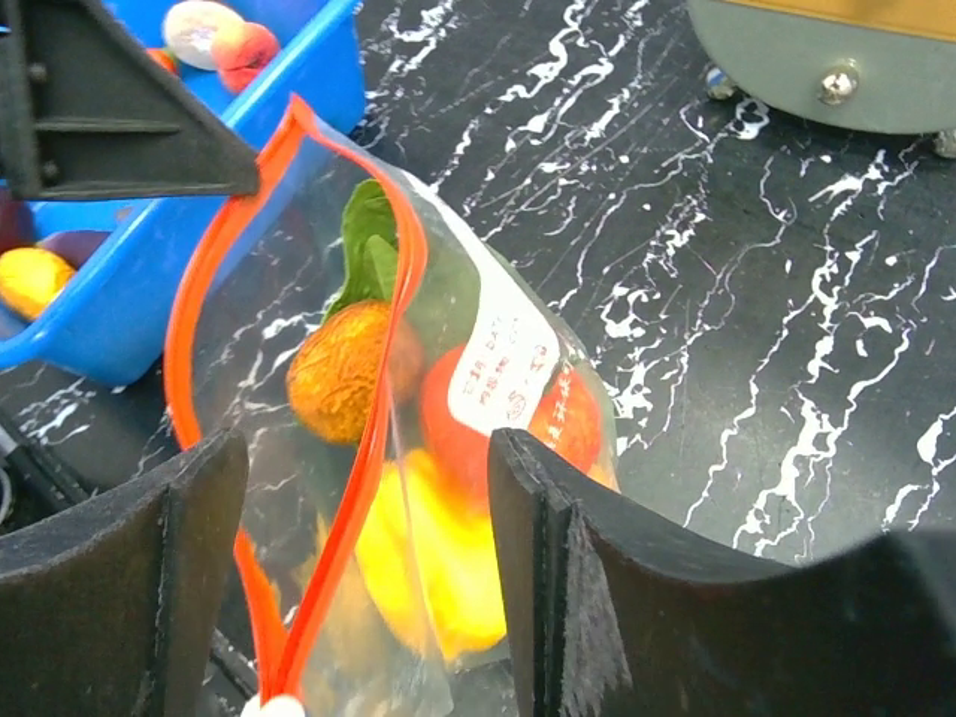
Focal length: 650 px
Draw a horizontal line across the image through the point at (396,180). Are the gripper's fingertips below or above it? below
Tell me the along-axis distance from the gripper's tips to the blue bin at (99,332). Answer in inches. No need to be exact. 9
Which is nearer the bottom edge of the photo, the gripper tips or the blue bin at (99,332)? the gripper tips
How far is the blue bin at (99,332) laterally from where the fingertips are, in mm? left 193
